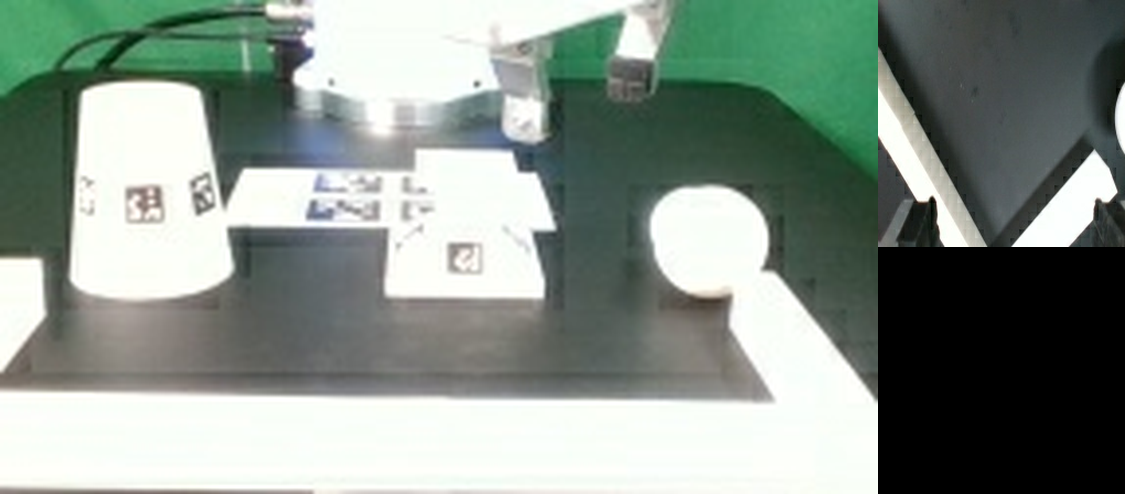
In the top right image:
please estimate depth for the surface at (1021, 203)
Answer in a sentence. Looking through the camera, the surface at (1021, 203) is about 224 mm away.
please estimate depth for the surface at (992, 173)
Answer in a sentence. Looking through the camera, the surface at (992, 173) is about 216 mm away.
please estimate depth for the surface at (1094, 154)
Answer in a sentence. Looking through the camera, the surface at (1094, 154) is about 209 mm away.
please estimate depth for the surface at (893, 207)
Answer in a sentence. Looking through the camera, the surface at (893, 207) is about 218 mm away.
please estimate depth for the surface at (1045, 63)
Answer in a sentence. Looking through the camera, the surface at (1045, 63) is about 195 mm away.
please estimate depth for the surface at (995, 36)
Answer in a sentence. Looking through the camera, the surface at (995, 36) is about 189 mm away.
